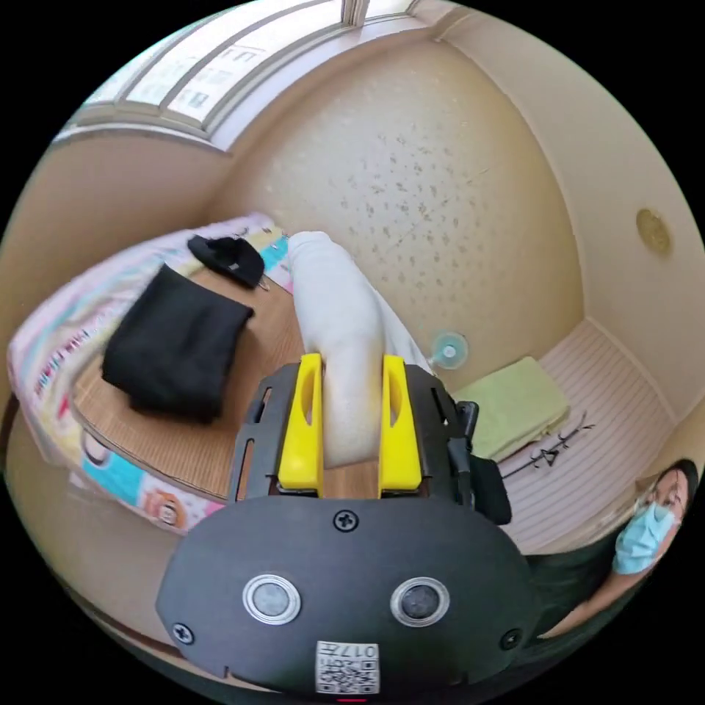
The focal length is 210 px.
<question>What depth does the camera see the point at (261,337) at?
1) 0.71m
2) 1.08m</question>
<answer>1)</answer>
<question>Estimate the camera's range to the point at (273,200).
1) 1.54m
2) 2.87m</question>
<answer>1)</answer>
<question>The point at (449,368) is how far from the camera?
1) 0.58m
2) 2.31m
3) 1.15m</question>
<answer>2)</answer>
<question>Please tell me the depth of the point at (512,204) as seen from the camera.
1) 1.53m
2) 0.75m
3) 3.10m
4) 6.30m</question>
<answer>1)</answer>
<question>Depth reading at the point at (410,241)?
1) 1.87m
2) 0.87m
3) 0.40m
4) 4.04m</question>
<answer>1)</answer>
<question>From the viewpoint of this shot, is the point at (470,288) under 5m away?
1) Yes
2) No</question>
<answer>1)</answer>
<question>Quick check: how far is the point at (261,337) from the point at (273,200)?
1) 3.44m
2) 6.91m
3) 1.71m
4) 13.86m</question>
<answer>3)</answer>
